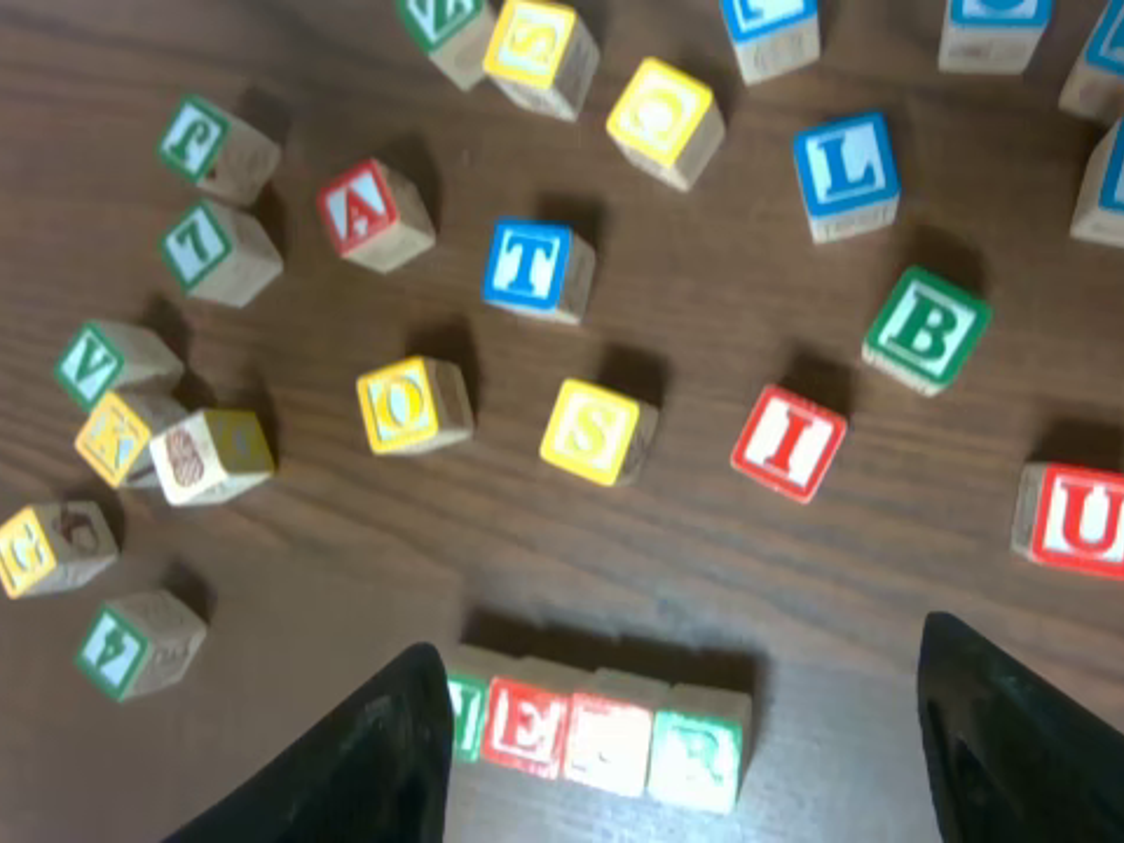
(1) Ignoring the half of the frame that the red-edged cube at pixel (794, 432) is in, which half remains to look at, right or left?
Solution: left
(2) Reading the picture like a line of English text, which of the yellow cube at pixel (602, 425) or the red-edged cube at pixel (794, 432) would you reach first?
Solution: the yellow cube
